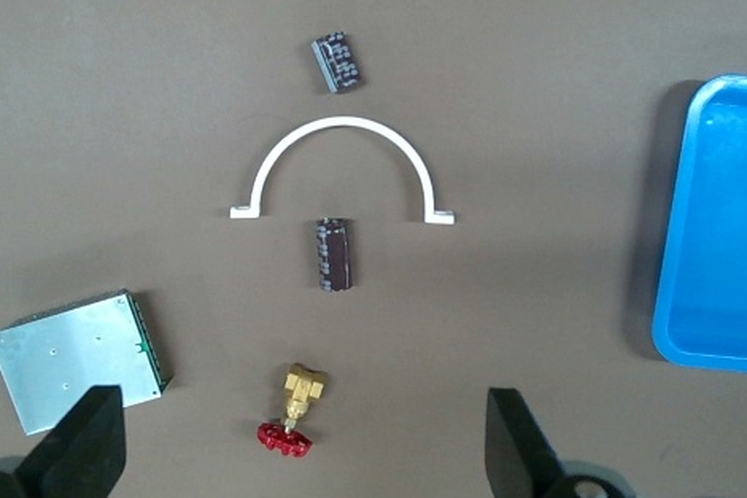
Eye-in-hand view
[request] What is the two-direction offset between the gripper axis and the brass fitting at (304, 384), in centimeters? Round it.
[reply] Move 3 centimeters to the left and 15 centimeters down.
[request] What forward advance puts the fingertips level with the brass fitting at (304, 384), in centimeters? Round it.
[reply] 39 centimeters or so.
